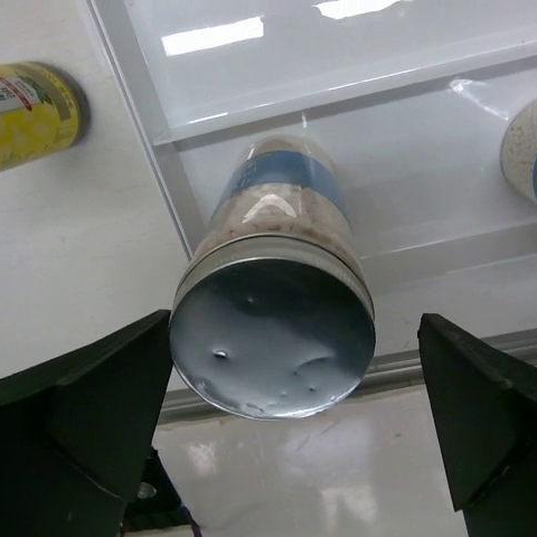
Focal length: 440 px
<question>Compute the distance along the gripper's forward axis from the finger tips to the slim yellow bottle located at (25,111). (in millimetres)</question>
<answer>89 millimetres</answer>
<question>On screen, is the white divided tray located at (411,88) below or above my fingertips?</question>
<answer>above</answer>
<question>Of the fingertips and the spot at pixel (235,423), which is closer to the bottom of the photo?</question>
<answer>the spot at pixel (235,423)</answer>
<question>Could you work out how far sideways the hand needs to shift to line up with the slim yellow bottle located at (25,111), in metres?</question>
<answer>left 0.118 metres</answer>
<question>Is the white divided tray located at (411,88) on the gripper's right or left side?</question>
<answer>right</answer>
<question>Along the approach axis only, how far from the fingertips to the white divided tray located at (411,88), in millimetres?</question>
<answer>141 millimetres</answer>
